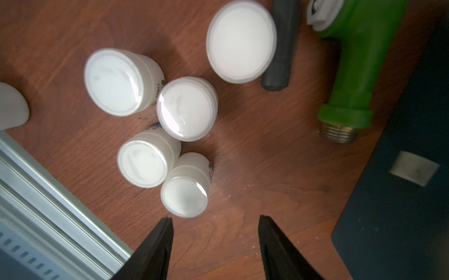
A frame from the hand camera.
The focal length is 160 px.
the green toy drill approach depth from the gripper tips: 3.5 centimetres
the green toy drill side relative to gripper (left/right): right
